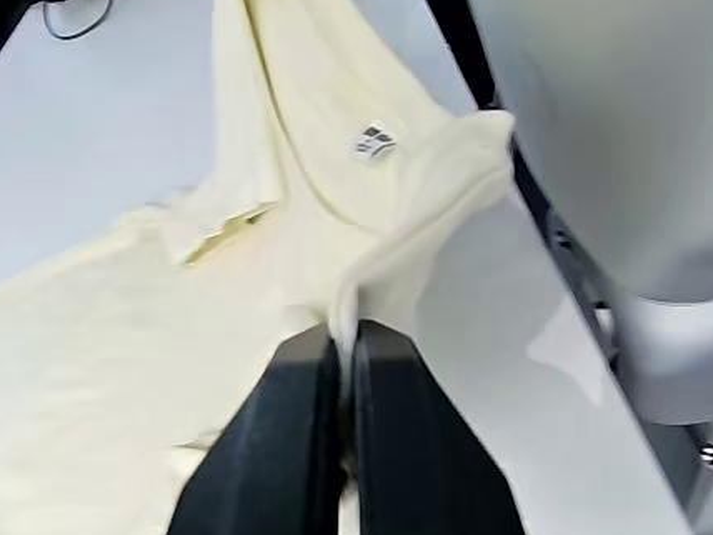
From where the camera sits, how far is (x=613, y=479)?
0.158m

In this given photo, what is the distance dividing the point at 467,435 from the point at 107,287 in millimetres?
355

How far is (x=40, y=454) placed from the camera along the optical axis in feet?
0.945

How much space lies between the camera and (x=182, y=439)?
243 mm

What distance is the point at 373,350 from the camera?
78 mm

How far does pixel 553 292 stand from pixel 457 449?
168 millimetres

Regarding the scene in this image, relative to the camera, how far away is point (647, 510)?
0.149m

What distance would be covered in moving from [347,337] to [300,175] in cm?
22.3

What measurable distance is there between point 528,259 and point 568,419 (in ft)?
0.262

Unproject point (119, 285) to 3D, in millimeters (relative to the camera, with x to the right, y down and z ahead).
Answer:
(-163, 14, 358)

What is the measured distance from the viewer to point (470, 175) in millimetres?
105

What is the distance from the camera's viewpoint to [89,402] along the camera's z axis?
11.71 inches

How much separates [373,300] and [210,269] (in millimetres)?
245

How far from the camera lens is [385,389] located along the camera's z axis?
6.9cm

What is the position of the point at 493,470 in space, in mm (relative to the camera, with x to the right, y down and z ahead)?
(17, 25, 60)

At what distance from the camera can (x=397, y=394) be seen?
0.224 feet

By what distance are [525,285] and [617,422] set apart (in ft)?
0.235

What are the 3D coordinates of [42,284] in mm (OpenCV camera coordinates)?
(-241, 15, 406)
